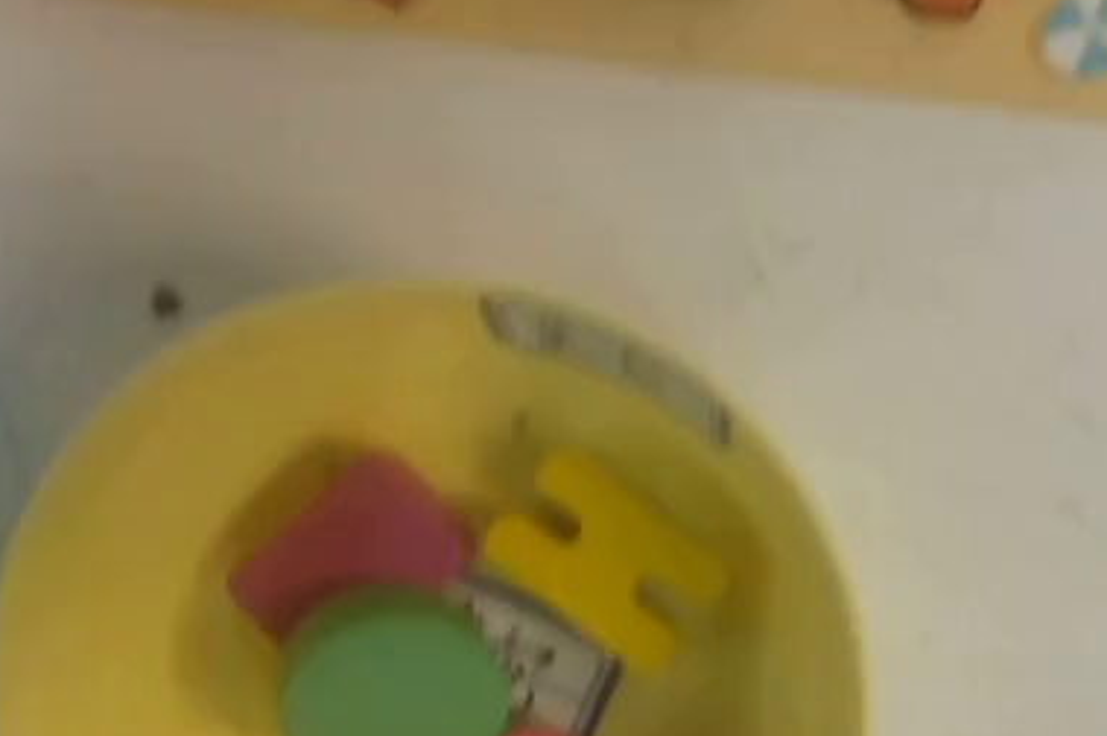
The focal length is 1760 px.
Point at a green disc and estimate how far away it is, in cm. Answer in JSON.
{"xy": [392, 690], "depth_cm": 25.9}
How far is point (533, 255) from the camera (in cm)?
27.9
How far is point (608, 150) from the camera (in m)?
0.277
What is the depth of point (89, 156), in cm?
28.4
